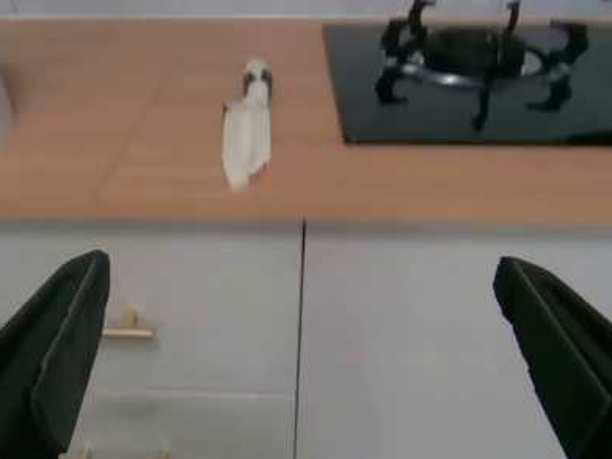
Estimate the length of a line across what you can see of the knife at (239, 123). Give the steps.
Real size ≈ 4.1 cm
Opposite edges: (221, 123), (270, 124)
Apparent size = √((270 − 221)² + (124 − 123)²) = 49 px
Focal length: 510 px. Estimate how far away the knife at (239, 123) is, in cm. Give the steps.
Depth = focal length × real size ÷ apparent size = 510 × 4.1 ÷ 49 = 42.7 cm
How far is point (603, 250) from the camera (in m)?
0.373
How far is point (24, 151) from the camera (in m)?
0.410
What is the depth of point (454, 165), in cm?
38.2
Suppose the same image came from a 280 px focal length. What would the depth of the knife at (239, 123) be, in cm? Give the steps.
Depth = focal length × real size ÷ apparent size = 280 × 4.1 ÷ 49 = 23.4 cm
